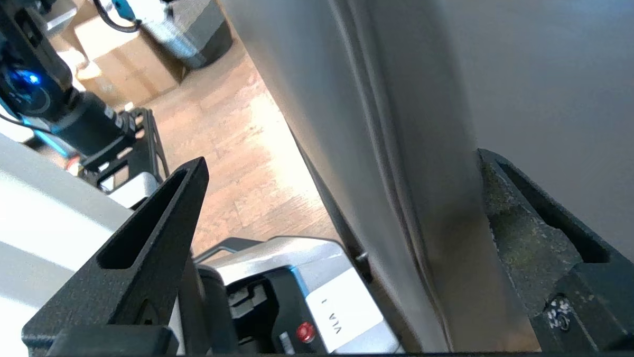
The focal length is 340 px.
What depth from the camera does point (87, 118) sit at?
0.49 m

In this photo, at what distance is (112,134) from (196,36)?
4.347ft

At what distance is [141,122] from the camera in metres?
0.58

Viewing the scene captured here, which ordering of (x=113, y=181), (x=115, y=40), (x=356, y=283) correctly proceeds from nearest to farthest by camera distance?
(x=113, y=181) < (x=356, y=283) < (x=115, y=40)

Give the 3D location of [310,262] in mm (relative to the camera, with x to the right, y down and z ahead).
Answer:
(-15, 180, 729)

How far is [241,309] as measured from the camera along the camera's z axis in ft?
2.27

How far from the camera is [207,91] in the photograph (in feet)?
5.59

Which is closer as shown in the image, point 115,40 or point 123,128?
point 123,128

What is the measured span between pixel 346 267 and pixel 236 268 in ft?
0.77

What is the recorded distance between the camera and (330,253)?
2.396 ft

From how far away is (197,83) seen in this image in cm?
177.3

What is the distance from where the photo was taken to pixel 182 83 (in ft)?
5.97

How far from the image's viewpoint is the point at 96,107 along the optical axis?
50.4cm

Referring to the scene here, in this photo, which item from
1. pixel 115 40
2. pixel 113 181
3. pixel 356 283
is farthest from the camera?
pixel 115 40

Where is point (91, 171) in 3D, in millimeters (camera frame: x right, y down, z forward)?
(-350, -11, 514)

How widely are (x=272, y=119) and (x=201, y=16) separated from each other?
2.372ft

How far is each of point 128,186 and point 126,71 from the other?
54.73 inches

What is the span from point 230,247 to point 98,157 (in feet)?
1.25

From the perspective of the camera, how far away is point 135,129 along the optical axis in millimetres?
566

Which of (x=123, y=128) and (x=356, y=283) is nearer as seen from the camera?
(x=123, y=128)

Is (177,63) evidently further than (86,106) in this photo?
Yes

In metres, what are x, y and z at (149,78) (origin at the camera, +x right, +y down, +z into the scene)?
(-0.812, -0.482, 1.614)

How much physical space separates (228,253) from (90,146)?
15.50 inches
